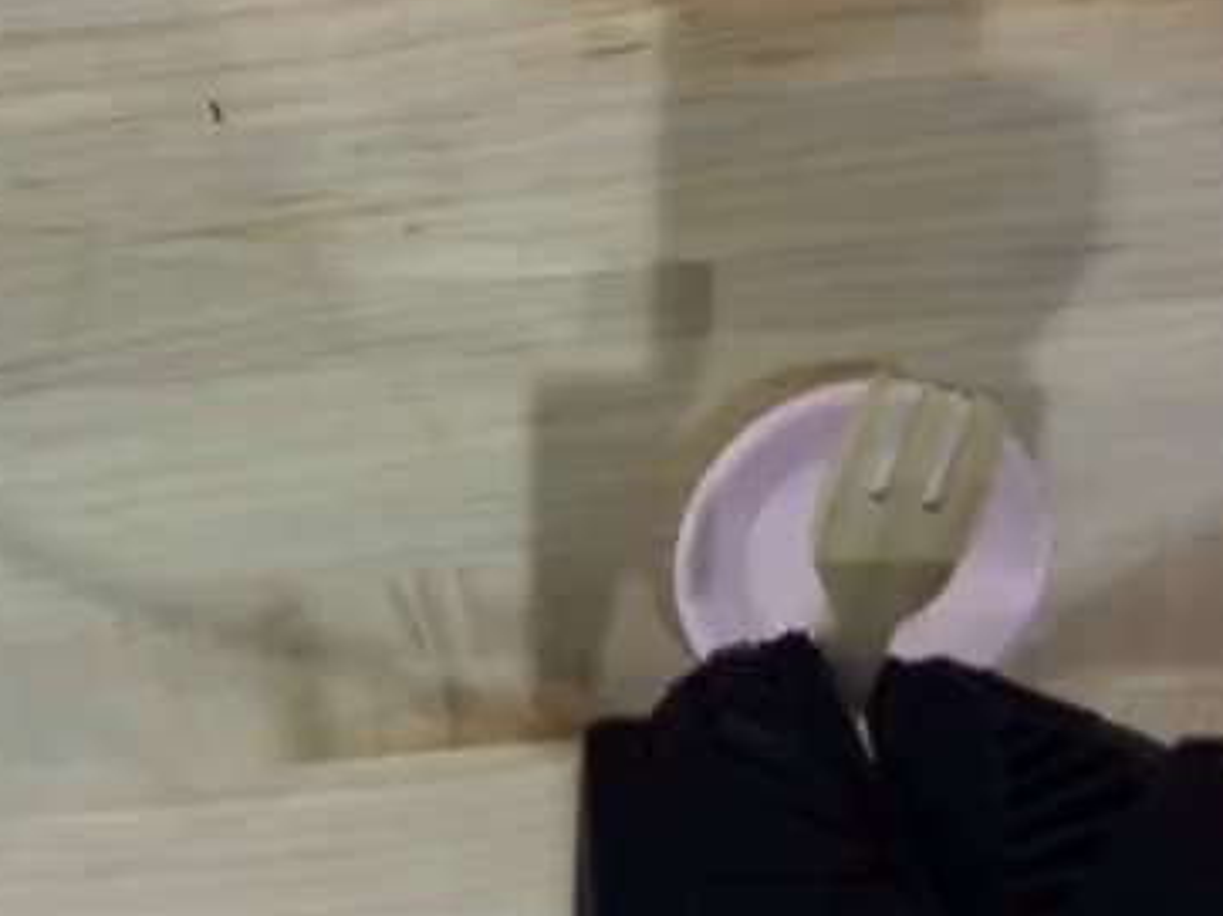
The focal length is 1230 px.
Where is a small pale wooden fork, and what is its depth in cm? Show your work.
Pixel: (913, 474)
Opposite edges: (823, 511), (957, 567)
Size in pixels = sqrt((957 - 823)^2 + (567 - 511)^2) = 145 px
True size: about 2.3 cm
Depth = focal length * true size / size in pixels = 1230 * 2.3 / 145 = 19.5 cm
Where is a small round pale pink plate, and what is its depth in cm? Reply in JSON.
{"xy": [748, 579], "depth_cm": 26.5}
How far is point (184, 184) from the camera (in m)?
0.235
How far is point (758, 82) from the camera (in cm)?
23.3
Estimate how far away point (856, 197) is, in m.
0.242
